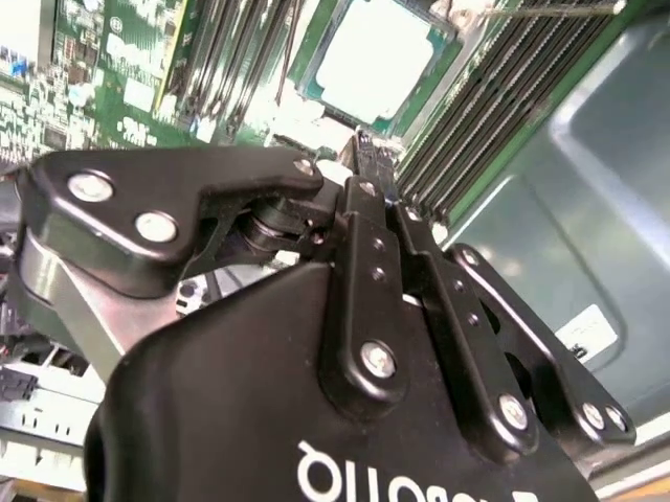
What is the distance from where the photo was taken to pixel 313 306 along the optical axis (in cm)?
8.1

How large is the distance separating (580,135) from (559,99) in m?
0.023

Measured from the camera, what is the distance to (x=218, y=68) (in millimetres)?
192

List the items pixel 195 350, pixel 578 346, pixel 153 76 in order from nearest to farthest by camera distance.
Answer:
1. pixel 195 350
2. pixel 578 346
3. pixel 153 76

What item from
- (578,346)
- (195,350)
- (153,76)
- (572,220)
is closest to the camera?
(195,350)

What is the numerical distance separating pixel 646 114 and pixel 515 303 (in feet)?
0.361

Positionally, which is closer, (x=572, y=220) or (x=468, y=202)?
(x=572, y=220)

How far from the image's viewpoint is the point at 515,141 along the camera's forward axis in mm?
213

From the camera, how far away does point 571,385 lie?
97 mm

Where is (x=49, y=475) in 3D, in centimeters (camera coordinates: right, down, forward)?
(-38.4, 30.7, 55.7)

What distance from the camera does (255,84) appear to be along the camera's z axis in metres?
0.198

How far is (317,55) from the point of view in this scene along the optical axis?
7.40 inches

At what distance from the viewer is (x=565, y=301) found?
6.20 inches

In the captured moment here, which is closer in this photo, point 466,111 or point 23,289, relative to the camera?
point 23,289

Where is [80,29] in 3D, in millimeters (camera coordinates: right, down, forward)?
(-115, -100, 187)

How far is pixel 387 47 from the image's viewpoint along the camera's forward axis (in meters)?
0.181

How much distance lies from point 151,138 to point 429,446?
209 mm

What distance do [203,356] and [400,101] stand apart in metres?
0.167

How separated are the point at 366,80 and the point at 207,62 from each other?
0.242ft

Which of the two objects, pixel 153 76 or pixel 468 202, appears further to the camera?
pixel 468 202

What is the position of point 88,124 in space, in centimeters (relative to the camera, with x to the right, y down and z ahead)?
(-12.8, -6.5, 21.5)

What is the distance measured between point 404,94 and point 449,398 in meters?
0.153

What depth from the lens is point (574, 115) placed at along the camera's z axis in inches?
7.76
